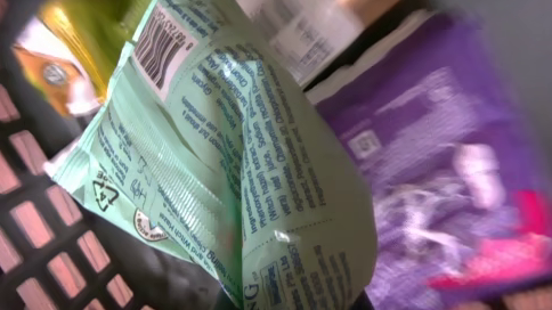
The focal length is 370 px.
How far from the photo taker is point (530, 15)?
0.569ft

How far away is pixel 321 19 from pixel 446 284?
0.438 feet

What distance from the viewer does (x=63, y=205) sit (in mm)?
225

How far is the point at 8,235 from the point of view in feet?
0.634

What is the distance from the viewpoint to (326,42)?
5.96 inches

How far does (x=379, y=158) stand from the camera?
0.506ft

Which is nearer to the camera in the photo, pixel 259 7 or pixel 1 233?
pixel 259 7

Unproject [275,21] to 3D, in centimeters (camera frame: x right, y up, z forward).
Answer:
(0.0, 5.4, 15.0)

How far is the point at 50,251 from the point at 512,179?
238 millimetres

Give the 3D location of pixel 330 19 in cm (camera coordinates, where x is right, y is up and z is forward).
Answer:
(2.1, 5.3, 14.7)

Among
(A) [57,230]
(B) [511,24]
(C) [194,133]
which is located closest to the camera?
(C) [194,133]

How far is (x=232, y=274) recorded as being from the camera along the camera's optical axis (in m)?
0.079

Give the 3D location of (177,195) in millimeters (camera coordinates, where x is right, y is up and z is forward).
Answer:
(-25, -10, 93)

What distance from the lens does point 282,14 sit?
148 mm

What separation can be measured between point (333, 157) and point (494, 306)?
0.506 ft

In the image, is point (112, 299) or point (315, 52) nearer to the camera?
point (315, 52)

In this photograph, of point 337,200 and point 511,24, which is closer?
point 337,200

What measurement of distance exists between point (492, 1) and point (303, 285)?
17.5 centimetres

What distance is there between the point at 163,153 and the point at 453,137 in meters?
0.112

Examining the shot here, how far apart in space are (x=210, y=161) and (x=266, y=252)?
29 mm

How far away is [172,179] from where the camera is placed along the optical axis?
0.095 m

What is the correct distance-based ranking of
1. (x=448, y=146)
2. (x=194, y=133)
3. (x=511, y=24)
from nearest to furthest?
(x=194, y=133)
(x=448, y=146)
(x=511, y=24)

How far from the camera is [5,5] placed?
19.8cm
